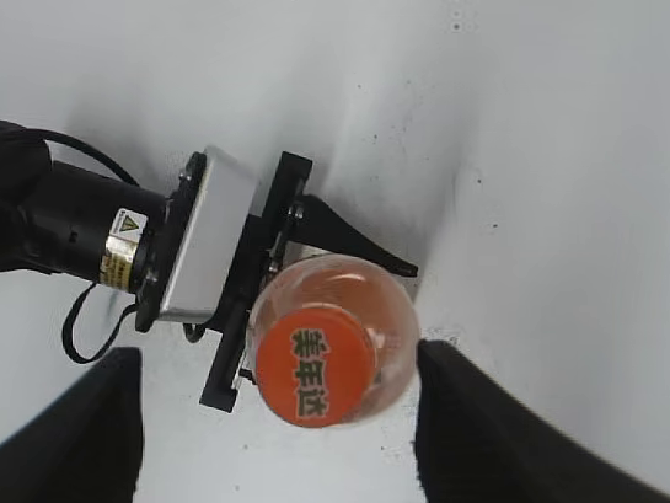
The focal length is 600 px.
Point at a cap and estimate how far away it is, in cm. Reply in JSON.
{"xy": [316, 353], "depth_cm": 15.3}
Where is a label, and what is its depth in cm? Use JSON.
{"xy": [128, 226], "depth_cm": 30.7}
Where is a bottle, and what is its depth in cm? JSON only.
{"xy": [333, 328], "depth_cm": 15.4}
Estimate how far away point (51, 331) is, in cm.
42.6
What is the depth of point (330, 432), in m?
0.39
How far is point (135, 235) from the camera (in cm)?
30.7
